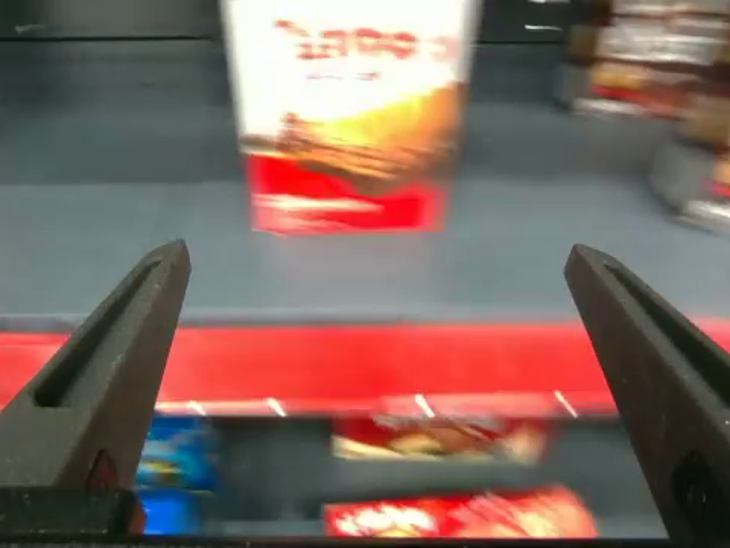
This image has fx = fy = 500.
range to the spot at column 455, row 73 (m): 0.230
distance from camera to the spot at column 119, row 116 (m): 0.403
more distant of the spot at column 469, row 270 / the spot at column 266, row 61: spot at column 469, row 270
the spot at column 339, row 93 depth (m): 0.231
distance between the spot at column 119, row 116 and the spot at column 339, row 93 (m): 0.263
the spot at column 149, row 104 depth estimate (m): 0.424
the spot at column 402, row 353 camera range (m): 0.226
